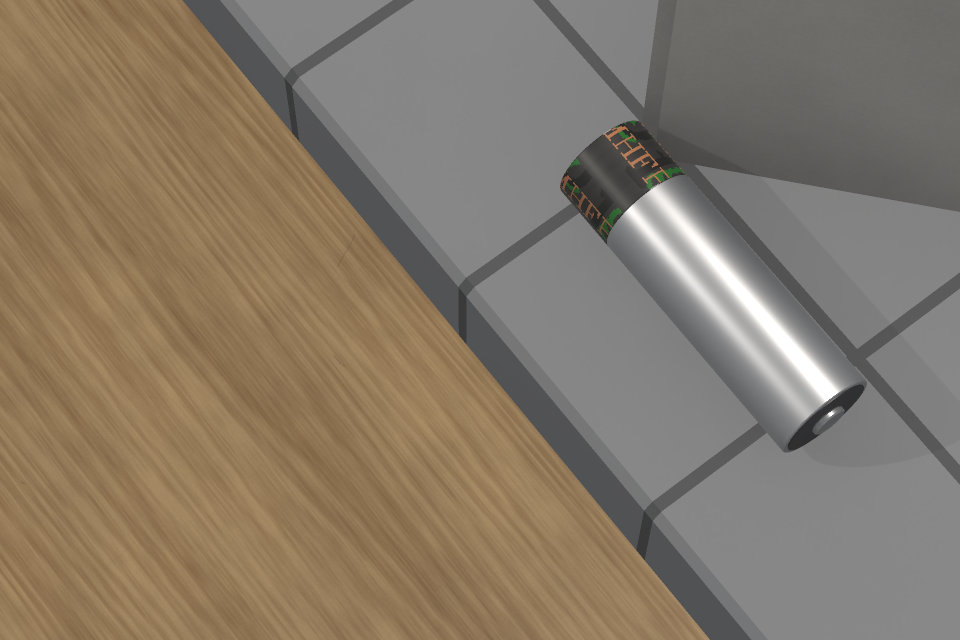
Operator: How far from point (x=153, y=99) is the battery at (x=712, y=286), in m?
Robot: 0.866 m.
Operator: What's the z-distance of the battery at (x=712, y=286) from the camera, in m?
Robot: 0.510 m.
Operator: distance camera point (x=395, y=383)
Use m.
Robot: 1.286 m.
